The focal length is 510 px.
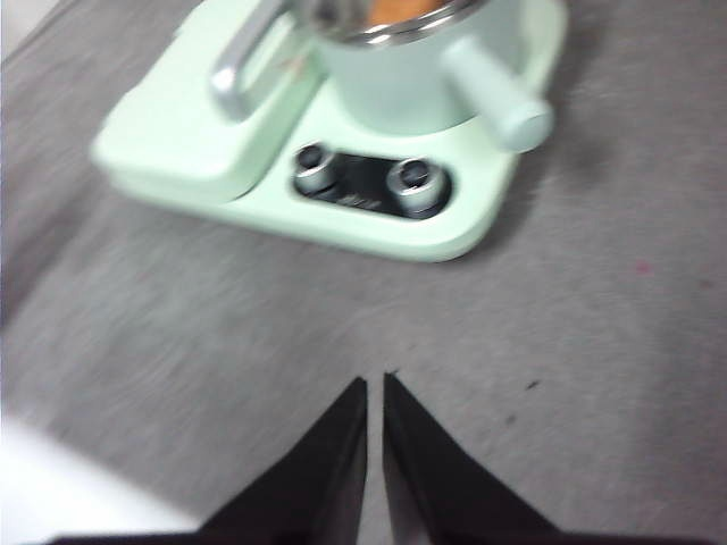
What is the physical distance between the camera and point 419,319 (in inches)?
14.66

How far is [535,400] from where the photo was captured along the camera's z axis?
0.32 meters

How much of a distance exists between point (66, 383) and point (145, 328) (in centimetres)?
7.9

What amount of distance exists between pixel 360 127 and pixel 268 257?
5.29 inches

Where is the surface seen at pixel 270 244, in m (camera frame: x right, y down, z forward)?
(-0.089, -0.023, 0.448)

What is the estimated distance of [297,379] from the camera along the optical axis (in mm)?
376

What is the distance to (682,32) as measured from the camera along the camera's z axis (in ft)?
1.43

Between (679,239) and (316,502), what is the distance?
0.35m

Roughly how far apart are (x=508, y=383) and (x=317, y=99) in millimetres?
280

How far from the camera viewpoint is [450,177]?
1.174 feet

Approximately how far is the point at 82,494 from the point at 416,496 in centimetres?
39.5

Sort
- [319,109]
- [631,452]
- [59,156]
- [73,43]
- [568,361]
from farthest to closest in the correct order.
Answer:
[73,43]
[59,156]
[319,109]
[568,361]
[631,452]

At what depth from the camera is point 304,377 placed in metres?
0.38

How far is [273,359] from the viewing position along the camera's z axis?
390 millimetres

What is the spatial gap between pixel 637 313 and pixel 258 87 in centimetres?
31.9

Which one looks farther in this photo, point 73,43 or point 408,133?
point 73,43

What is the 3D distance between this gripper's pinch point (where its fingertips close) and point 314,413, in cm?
24.9

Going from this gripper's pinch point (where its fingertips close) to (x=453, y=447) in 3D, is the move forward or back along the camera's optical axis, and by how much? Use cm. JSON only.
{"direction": "back", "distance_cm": 3.8}

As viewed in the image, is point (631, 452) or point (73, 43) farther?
point (73, 43)

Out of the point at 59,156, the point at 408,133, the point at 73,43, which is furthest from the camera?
the point at 73,43

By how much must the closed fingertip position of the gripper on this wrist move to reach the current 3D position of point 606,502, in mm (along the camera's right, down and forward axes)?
(127, 98, 160)

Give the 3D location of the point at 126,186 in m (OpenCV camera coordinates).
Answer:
(-0.218, -0.075, 0.457)

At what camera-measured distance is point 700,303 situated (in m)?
0.32

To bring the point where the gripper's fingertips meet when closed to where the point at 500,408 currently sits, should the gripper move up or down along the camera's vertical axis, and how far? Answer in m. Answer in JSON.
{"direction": "down", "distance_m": 0.057}

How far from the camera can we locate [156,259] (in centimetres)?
47.8

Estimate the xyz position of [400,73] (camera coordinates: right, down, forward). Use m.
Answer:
(0.018, -0.130, 0.338)

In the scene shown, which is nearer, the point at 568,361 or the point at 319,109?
the point at 568,361
